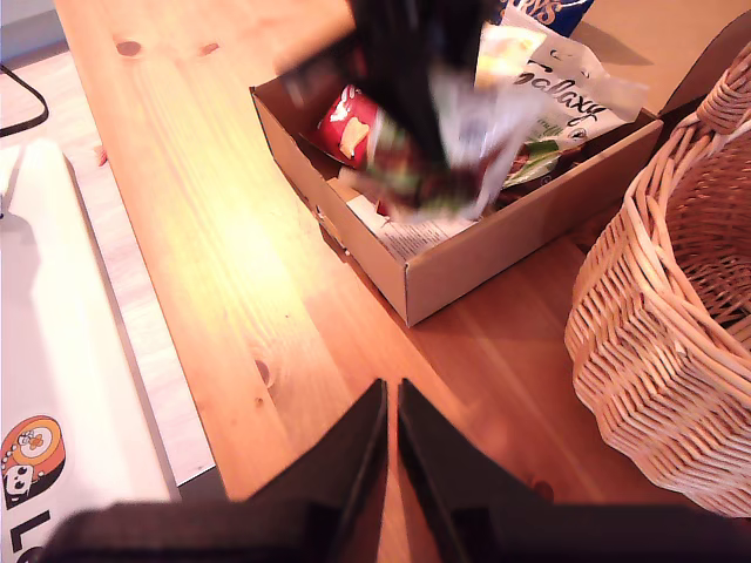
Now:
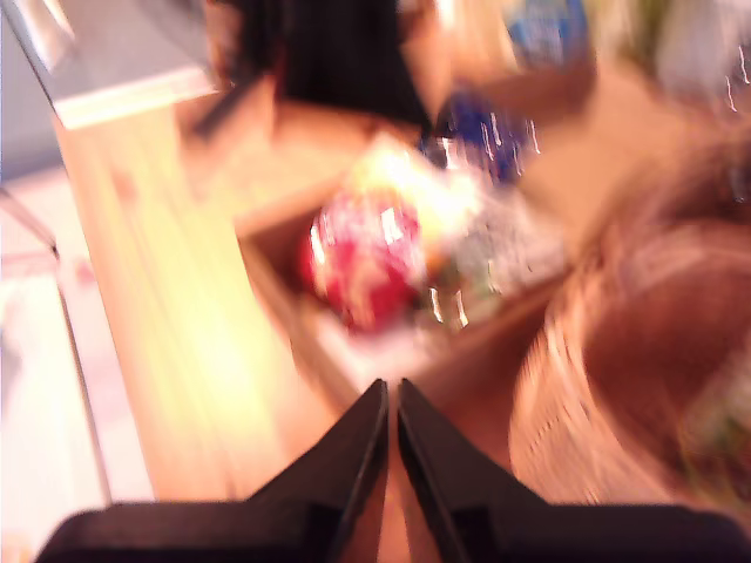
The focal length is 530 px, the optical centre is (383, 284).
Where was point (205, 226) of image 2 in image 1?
[217, 79]
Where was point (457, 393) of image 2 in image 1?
[504, 263]
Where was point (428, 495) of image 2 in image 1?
on the gripper
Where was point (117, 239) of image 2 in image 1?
[122, 95]
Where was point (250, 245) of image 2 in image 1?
[268, 95]
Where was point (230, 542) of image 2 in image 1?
on the gripper
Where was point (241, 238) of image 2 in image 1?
[256, 86]
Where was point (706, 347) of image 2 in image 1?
out of view
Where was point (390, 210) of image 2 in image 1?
hidden
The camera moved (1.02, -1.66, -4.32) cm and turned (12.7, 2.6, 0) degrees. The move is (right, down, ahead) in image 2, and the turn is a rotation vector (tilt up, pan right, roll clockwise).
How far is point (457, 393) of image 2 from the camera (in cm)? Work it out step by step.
Same point in image 1: (504, 263)
Lens distortion: small
With the camera's turn undone = (504, 263) rotated by (-12.7, -2.6, 0) degrees = (481, 381)
Disparity in x = 481 − 457 = 24 px
Pixels from centre = 481 − 383 = 98 px
Depth = (focal length × move right − pixels from centre × move ahead) ÷ disparity = (530 × 1.02 − 98 × (-4.32)) ÷ 24 = (540.6 − (-423.36)) ÷ 24 = 963.96 ÷ 24 = 40.2 cm
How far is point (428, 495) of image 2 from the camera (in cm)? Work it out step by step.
Same point in image 1: it moves with the camera, so can't triangulate
Estimated depth ≈ 8.6 cm
